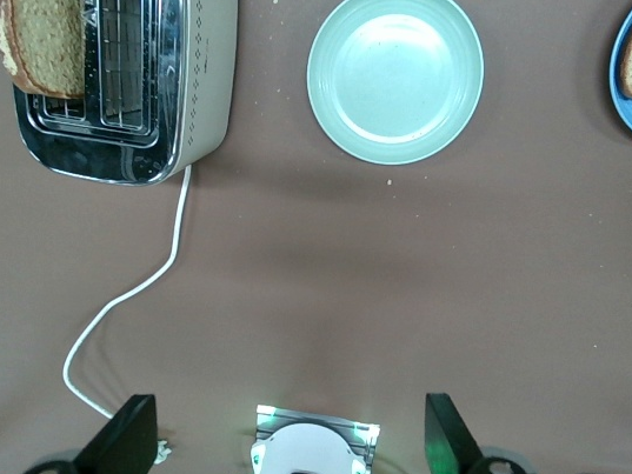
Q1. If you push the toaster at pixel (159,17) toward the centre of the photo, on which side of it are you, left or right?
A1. left

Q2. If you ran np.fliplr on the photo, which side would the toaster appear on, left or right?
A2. right

